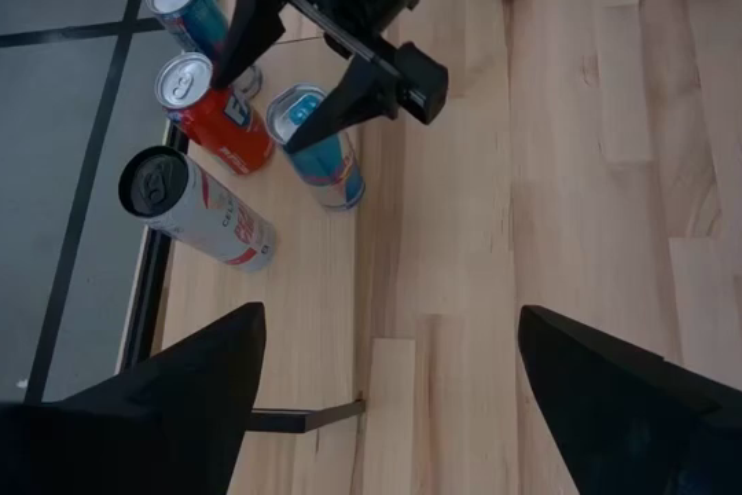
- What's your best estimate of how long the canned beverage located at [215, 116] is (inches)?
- Approximately 5.0 inches
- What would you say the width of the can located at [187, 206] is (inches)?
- Approximately 2.0 inches
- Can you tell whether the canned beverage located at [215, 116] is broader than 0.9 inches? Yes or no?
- Yes
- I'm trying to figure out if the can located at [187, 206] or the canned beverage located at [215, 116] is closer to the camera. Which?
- The can
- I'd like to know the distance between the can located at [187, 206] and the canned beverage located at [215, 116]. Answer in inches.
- Approximately 4.5 inches
